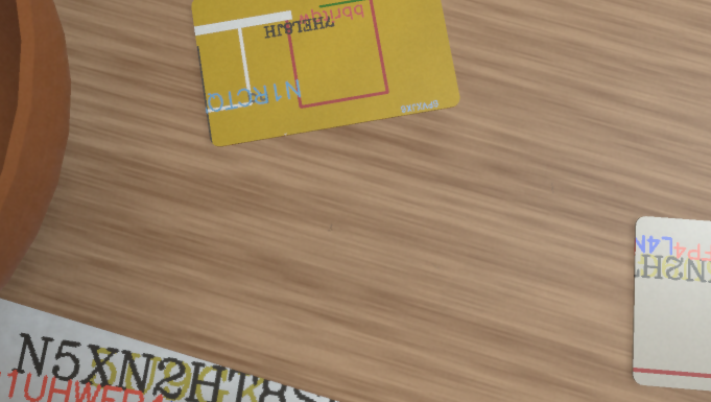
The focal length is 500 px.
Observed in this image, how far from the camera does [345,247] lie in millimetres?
167

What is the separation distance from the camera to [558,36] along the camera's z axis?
17.5cm

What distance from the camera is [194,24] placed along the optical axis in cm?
17.6

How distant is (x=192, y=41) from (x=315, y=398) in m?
0.128

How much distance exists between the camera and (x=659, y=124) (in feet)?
0.560

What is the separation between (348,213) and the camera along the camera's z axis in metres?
0.169

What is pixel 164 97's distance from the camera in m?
0.174

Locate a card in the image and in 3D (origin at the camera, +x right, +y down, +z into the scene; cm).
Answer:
(324, 52), at (-1.1, -5.1, 17.5)

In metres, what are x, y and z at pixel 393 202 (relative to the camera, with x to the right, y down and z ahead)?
(0.012, 0.000, 0.169)

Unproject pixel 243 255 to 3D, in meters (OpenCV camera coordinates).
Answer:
(-0.037, 0.018, 0.167)

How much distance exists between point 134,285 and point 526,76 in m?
0.150

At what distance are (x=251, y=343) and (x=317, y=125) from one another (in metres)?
0.075

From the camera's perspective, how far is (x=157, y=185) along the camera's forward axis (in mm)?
171

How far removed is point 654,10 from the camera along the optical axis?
0.576 feet

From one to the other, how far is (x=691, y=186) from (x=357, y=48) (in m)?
0.121
